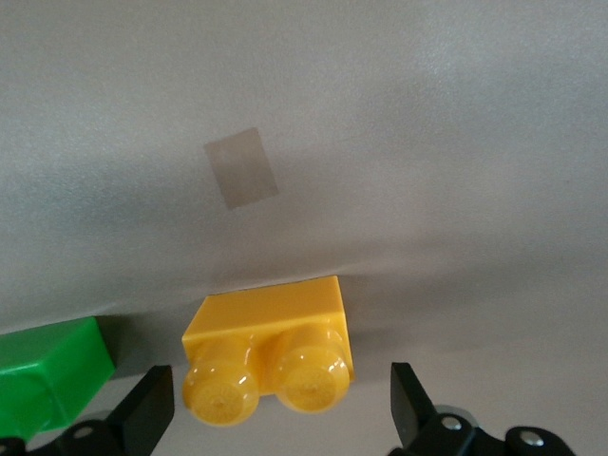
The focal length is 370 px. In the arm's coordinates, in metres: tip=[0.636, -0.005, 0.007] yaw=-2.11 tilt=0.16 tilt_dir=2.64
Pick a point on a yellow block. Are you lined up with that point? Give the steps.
Yellow block: at (256, 342)
Spot straight below the gripper: (285, 352)
Offset right in the picture ≈ -0.008 m
Offset up in the picture ≈ 0.027 m
Picture right, in the arm's axes = (cos(yaw), sin(yaw)) = (cos(-2.11), sin(-2.11)) = (-0.513, -0.858)
Picture up, in the arm's axes = (-sin(yaw), cos(yaw)) = (0.858, -0.513)
Move = offset right * picture right + offset up * picture up = -0.008 * (-0.513, -0.858) + 0.027 * (0.858, -0.513) = (0.027, -0.007) m
Target = tip + move = (0.636, -0.005) + (0.027, -0.007) = (0.663, -0.012) m
Length of the move = sqrt(0.027^2 + (-0.007)^2) = 0.028 m
Lined up (within 0.02 m)? 0.028 >= 0.02, so no
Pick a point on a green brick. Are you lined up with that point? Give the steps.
Green brick: at (55, 366)
Spot straight below the gripper: (285, 352)
Offset right in the picture ≈ -0.090 m
Offset up in the picture ≈ 0.015 m (as if seen from straight overhead; perspective puts the point's pixel below the landing spot)
Picture right, in the arm's axes = (cos(yaw), sin(yaw)) = (cos(-2.11), sin(-2.11)) = (-0.513, -0.858)
Picture up, in the arm's axes = (-sin(yaw), cos(yaw)) = (0.858, -0.513)
Move = offset right * picture right + offset up * picture up = -0.090 * (-0.513, -0.858) + 0.015 * (0.858, -0.513) = (0.059, 0.070) m
Target = tip + move = (0.636, -0.005) + (0.059, 0.070) = (0.695, 0.065) m
Length of the move = sqrt(0.059^2 + 0.070^2) = 0.092 m
Lined up (within 0.02 m)? 0.092 >= 0.02, so no
